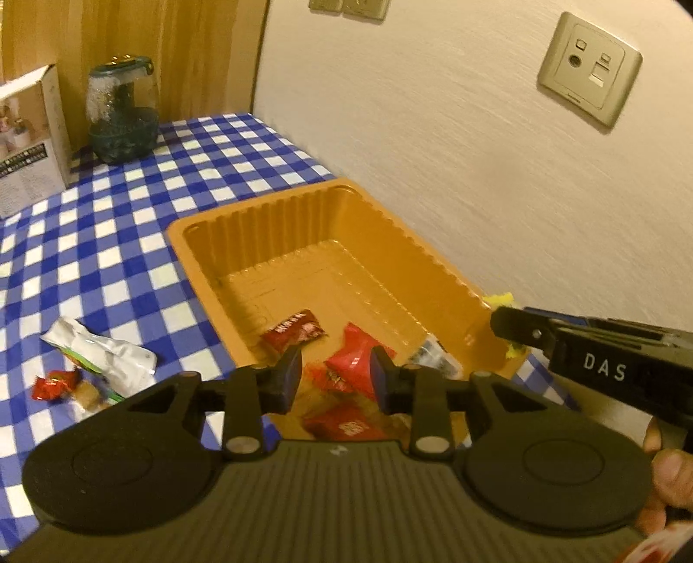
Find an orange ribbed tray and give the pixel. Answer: column 277, row 217
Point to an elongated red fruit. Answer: elongated red fruit not visible
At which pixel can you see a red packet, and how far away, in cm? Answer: column 342, row 427, 20 cm
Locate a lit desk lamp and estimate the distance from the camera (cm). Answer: not in this picture
